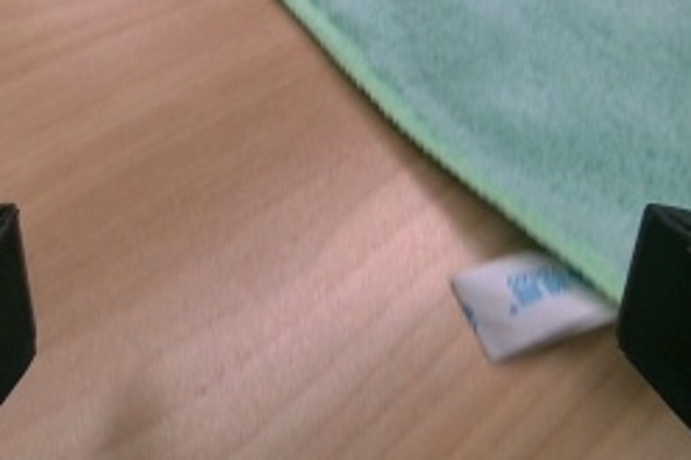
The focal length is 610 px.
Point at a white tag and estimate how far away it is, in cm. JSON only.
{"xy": [528, 305], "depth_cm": 13.3}
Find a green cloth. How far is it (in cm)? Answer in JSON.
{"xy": [589, 54], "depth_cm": 16.6}
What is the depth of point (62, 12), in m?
0.175
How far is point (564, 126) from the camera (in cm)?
15.5
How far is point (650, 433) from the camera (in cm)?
12.1
